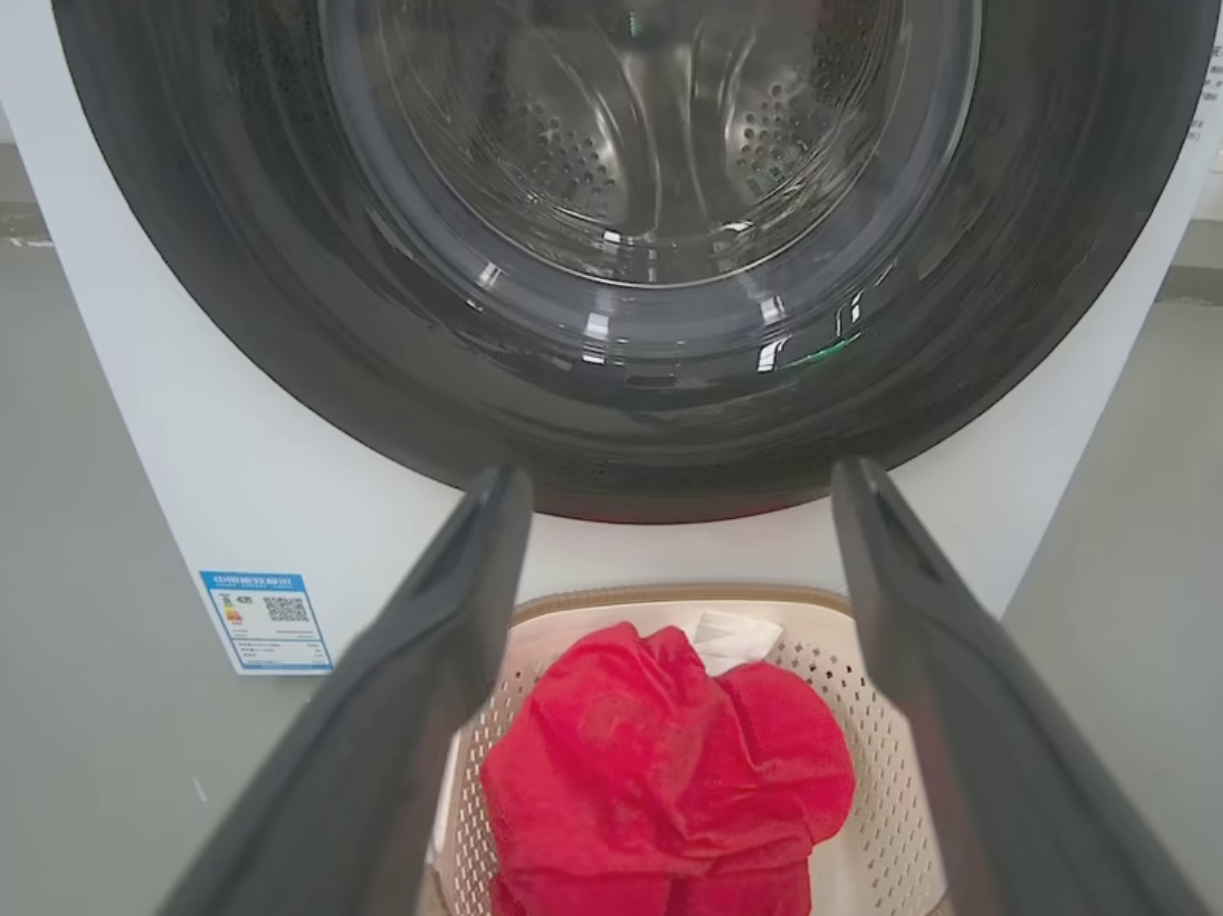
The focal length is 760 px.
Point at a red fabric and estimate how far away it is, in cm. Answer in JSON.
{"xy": [668, 783], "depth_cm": 43.4}
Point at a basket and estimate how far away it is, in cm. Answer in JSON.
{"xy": [875, 865], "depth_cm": 46.1}
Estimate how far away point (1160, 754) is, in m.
0.615
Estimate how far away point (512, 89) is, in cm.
37.8
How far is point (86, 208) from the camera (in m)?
0.357
